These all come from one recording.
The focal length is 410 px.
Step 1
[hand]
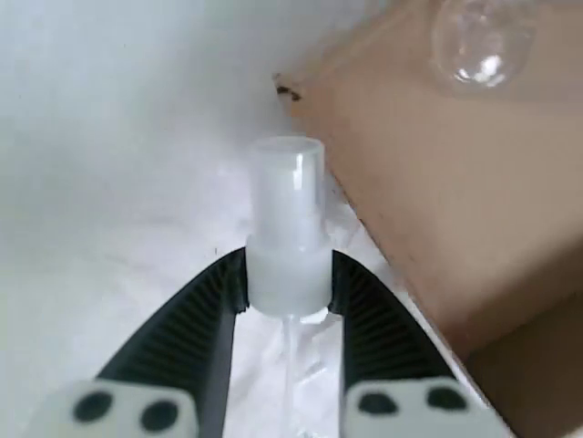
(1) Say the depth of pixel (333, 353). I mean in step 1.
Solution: 7.5 inches
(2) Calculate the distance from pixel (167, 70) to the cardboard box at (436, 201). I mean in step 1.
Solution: 4.6 inches
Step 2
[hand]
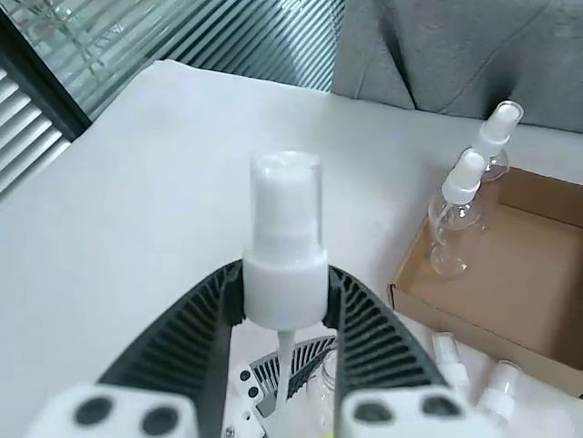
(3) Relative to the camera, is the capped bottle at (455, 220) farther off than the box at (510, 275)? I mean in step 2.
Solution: nope
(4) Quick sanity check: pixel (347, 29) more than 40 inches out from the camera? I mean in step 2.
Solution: nope
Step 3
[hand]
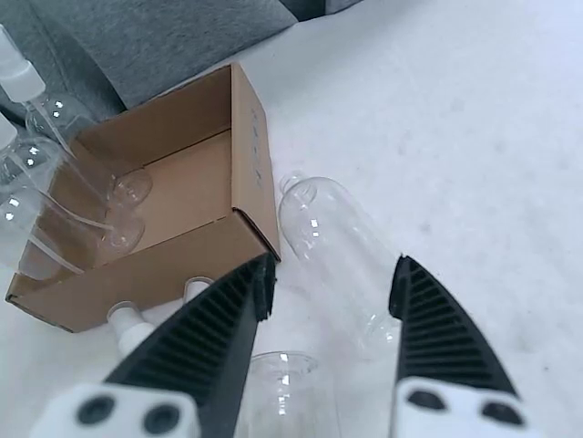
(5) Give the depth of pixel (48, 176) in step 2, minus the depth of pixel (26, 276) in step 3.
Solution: 14.6 inches
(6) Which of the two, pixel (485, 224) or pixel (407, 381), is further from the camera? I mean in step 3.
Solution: pixel (485, 224)
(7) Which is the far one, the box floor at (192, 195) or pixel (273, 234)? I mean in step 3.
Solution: the box floor at (192, 195)
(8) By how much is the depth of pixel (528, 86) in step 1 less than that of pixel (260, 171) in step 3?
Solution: 4.5 inches
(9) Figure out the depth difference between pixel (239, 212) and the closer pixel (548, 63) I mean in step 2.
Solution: 4.5 inches
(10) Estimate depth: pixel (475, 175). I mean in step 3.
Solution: 9.3 inches
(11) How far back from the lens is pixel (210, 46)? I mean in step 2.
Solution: 36.4 inches
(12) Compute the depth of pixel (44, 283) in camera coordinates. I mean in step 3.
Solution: 10.2 inches
